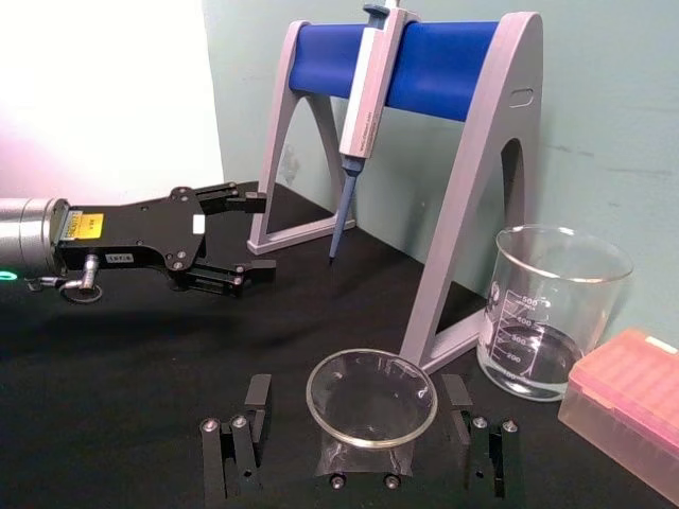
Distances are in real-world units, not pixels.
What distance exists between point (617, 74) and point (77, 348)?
50.0cm

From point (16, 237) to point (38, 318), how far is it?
187 millimetres

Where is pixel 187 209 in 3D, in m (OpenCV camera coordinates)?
(-0.116, -0.035, 0.323)

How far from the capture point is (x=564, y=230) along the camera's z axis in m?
0.34

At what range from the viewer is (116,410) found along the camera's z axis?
0.31 metres

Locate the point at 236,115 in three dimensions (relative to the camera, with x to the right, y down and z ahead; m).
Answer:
(-0.218, -0.304, 0.904)

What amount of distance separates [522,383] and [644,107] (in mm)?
223

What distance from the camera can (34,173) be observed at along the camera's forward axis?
848 millimetres

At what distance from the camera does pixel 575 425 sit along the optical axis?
30.4cm

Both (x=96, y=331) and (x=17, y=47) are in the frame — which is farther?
(x=17, y=47)

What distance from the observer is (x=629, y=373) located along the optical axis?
0.29m

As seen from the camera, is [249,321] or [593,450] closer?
[593,450]

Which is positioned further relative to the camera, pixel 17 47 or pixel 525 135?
pixel 17 47

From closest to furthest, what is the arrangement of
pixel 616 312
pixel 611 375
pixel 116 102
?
1. pixel 611 375
2. pixel 616 312
3. pixel 116 102

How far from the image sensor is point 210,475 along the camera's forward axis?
12.1 centimetres

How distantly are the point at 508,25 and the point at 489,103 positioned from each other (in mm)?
48

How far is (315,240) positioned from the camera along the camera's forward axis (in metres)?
0.59

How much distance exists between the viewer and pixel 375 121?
0.35m

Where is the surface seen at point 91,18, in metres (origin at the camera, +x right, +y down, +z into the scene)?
(-0.472, -0.456, 0.797)

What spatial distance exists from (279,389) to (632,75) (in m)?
0.35

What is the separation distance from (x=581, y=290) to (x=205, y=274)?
0.26 meters

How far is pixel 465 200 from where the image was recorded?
0.974 feet

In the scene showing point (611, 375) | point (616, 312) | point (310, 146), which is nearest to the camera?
point (611, 375)
